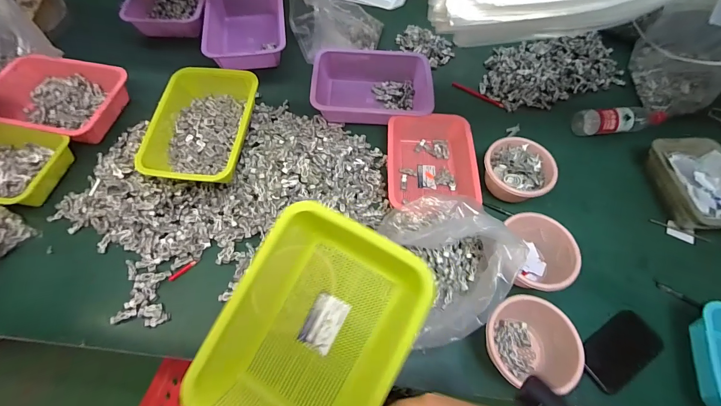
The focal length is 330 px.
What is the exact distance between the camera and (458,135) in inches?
31.67

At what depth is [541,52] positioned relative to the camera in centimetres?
94.6

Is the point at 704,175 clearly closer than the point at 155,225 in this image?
No

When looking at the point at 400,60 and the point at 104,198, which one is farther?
the point at 400,60

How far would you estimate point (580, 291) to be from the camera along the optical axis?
0.70m

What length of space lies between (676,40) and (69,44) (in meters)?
1.73

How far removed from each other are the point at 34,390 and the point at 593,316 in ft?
5.42

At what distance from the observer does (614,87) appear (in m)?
0.94

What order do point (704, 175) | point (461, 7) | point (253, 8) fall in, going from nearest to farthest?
point (461, 7) < point (704, 175) < point (253, 8)

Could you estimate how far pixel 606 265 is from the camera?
687mm

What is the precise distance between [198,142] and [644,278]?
94.6 centimetres

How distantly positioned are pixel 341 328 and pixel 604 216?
0.65m

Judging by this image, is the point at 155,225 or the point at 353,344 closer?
the point at 353,344

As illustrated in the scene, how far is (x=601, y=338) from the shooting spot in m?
0.63

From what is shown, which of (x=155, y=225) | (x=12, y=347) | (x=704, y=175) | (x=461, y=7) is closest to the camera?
(x=461, y=7)

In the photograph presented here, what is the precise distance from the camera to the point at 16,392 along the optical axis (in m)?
1.10

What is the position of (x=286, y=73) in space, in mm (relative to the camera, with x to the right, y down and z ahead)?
(-213, -372, 951)

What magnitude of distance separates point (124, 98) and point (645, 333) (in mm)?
1245

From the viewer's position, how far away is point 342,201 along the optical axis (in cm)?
69.8

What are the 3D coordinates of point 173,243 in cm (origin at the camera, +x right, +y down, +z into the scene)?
(-38.1, 8.2, 67.6)

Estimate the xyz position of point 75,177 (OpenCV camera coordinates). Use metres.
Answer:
(-0.665, -0.059, 0.770)

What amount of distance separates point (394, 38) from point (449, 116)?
1.246 ft

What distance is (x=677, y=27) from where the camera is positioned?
2.819ft
